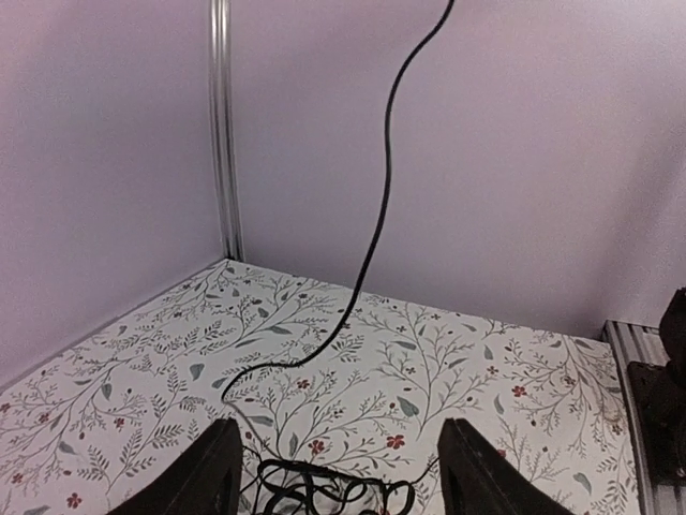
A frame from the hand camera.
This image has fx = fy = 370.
Give me the depth of the spot at pixel 229,53. around 24.1 inches
Which has the lower depth value, the spot at pixel 532,405 or the spot at pixel 329,325? the spot at pixel 532,405
Say the depth of the spot at pixel 523,247. around 20.1 inches
What's the distance to the spot at pixel 121,300 from the camera position? around 21.0 inches
ok so the spot at pixel 225,200 and the spot at pixel 412,193, which one is further away from the camera in this shot the spot at pixel 225,200
